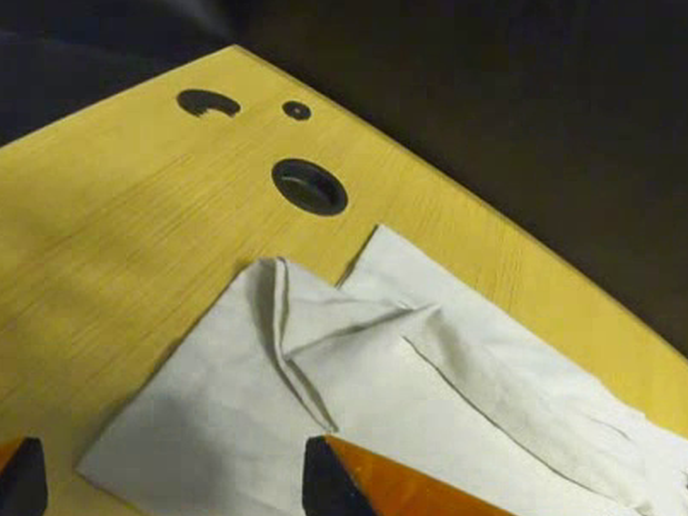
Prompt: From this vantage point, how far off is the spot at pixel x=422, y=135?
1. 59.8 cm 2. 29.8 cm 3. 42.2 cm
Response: 3. 42.2 cm

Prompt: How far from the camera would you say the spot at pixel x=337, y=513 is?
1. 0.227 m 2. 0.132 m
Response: 2. 0.132 m

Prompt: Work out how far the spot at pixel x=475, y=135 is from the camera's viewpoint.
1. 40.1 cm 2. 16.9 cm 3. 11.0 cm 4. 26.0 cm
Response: 1. 40.1 cm

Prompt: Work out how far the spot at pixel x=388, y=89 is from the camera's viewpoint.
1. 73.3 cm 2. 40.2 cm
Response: 2. 40.2 cm

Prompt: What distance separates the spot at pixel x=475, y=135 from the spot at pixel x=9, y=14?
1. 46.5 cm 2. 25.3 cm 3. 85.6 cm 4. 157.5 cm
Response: 1. 46.5 cm

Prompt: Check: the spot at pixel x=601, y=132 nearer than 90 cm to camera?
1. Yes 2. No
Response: 1. Yes

